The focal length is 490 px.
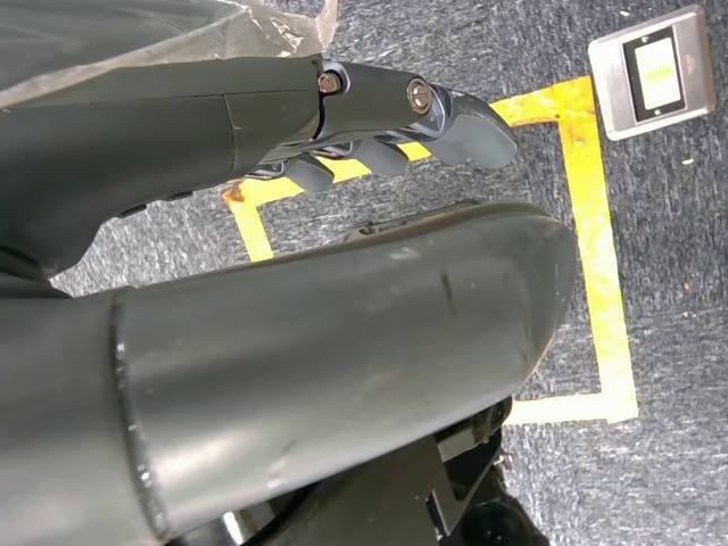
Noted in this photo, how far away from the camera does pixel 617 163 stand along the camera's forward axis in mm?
567

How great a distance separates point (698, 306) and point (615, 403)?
0.175 meters

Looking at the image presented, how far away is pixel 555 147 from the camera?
22.89 inches

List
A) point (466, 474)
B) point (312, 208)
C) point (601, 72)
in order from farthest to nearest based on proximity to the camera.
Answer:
point (312, 208) > point (601, 72) > point (466, 474)

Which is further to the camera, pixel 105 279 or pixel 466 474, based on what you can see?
pixel 105 279

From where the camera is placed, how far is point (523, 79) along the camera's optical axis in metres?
0.569

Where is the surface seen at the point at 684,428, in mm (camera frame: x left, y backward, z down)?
(-443, -660, 215)

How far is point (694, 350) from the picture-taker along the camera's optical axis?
619mm

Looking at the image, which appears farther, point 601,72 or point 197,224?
point 197,224

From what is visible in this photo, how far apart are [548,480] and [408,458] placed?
64.0 centimetres

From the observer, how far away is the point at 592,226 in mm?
601

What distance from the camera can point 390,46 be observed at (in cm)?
60.4

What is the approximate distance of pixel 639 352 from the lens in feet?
2.103

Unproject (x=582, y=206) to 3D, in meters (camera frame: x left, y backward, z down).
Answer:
(-0.269, -0.596, -0.082)

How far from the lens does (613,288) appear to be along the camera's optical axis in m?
0.620

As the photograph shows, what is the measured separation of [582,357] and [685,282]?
0.161 metres

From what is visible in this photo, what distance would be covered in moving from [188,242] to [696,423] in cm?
80.2

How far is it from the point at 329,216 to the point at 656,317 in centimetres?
45.9

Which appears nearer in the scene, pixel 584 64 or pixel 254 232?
pixel 584 64

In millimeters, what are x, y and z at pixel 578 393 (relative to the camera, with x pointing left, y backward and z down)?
(-306, -690, 171)

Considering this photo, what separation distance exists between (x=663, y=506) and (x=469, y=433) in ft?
2.138

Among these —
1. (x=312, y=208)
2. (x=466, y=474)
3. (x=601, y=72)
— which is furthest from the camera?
(x=312, y=208)

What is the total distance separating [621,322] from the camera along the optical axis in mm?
633
